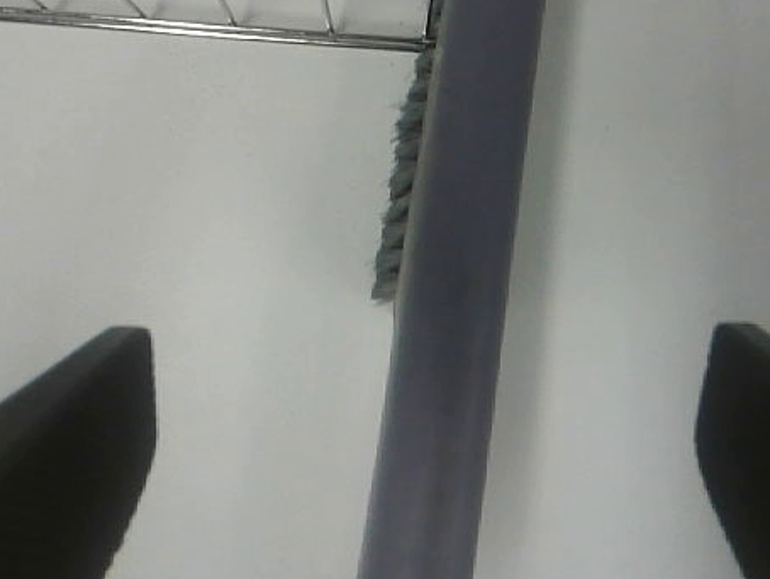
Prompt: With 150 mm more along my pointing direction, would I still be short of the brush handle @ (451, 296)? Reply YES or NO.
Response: NO

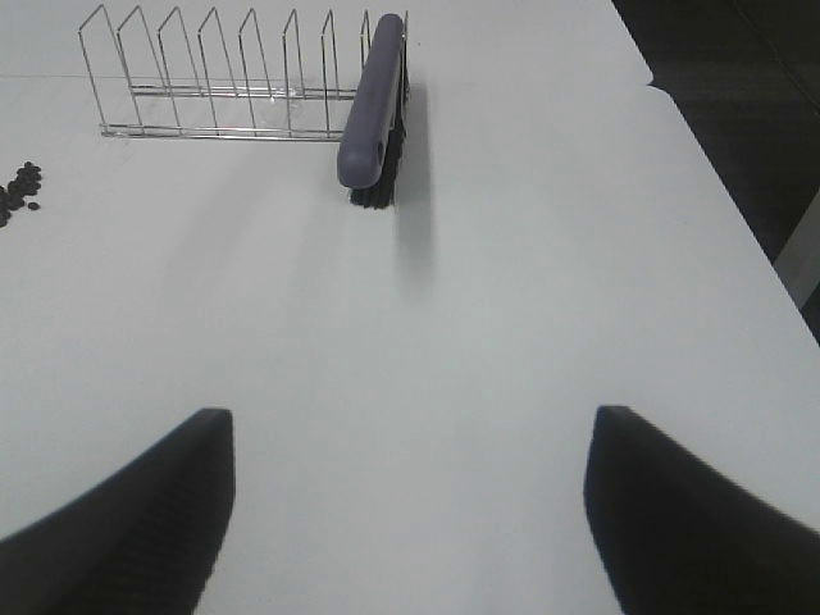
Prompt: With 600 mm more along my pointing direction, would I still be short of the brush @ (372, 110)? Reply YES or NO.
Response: NO

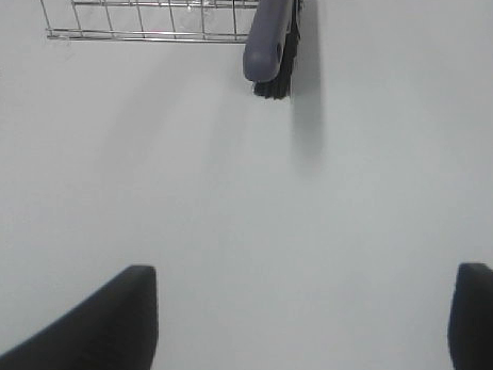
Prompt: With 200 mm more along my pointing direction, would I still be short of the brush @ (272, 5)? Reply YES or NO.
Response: YES

